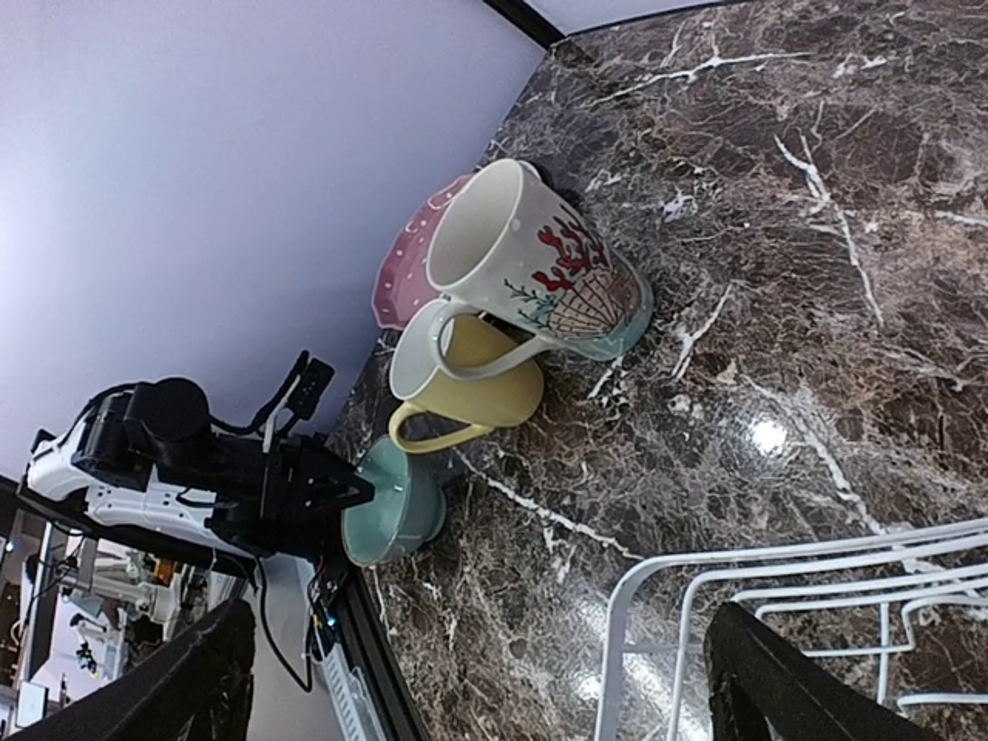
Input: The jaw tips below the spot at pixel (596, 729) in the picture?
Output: No.
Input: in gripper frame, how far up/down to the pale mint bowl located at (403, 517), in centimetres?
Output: Down by 19.1 cm.
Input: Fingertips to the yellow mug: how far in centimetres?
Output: 30.0 cm.
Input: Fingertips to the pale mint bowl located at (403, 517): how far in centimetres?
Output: 32.3 cm.
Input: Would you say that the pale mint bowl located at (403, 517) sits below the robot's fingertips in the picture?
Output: No.
